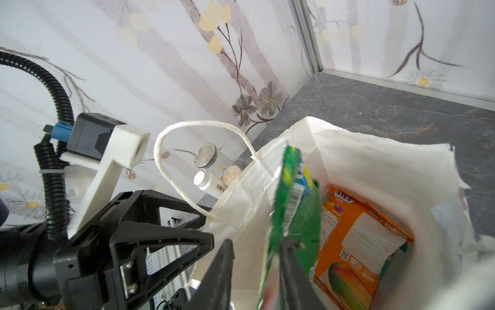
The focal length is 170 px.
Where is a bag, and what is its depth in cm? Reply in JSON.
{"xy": [390, 165], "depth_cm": 16.5}
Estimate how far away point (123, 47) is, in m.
0.367
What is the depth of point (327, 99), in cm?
53.3
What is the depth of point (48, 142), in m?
0.139
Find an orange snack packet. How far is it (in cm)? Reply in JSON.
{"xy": [360, 236], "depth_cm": 26.0}
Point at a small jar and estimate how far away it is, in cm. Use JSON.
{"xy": [212, 160], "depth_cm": 43.8}
